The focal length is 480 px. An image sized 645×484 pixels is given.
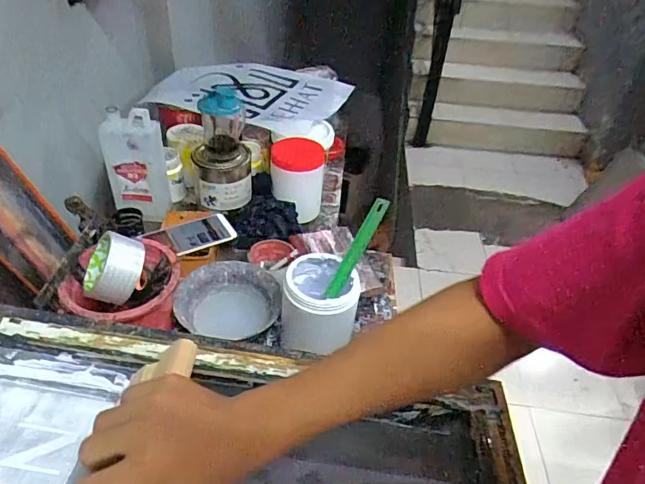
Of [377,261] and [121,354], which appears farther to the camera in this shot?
[377,261]

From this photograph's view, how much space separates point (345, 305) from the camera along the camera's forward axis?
1.986 ft

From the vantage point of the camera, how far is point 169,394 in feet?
1.089

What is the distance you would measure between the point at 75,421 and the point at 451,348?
1.124ft

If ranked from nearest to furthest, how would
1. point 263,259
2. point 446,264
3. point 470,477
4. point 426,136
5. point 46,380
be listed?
point 470,477 → point 46,380 → point 263,259 → point 446,264 → point 426,136

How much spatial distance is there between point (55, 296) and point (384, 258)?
0.552 m

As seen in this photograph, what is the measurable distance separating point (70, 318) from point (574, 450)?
1.397 meters

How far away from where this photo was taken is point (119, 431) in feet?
1.037

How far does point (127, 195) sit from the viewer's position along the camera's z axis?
88.4 cm

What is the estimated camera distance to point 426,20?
2.412m

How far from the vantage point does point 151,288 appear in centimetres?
64.2

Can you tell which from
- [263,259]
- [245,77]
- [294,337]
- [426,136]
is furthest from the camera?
[426,136]

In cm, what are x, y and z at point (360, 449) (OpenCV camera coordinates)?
(3.4, 19.0, 43.9)

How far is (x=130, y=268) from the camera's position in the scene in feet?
2.047

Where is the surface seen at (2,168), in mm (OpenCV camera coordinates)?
(-462, -106, 655)

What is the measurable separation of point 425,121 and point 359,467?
237.2 cm

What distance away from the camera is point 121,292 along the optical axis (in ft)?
2.048

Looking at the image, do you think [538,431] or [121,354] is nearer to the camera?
[121,354]

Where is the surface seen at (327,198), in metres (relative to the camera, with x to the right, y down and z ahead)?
(0.010, -0.093, 1.036)

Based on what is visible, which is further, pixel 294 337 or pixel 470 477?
pixel 294 337

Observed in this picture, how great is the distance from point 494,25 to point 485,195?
93.1 cm

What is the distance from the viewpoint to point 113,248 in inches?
24.05

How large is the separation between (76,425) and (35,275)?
0.326m
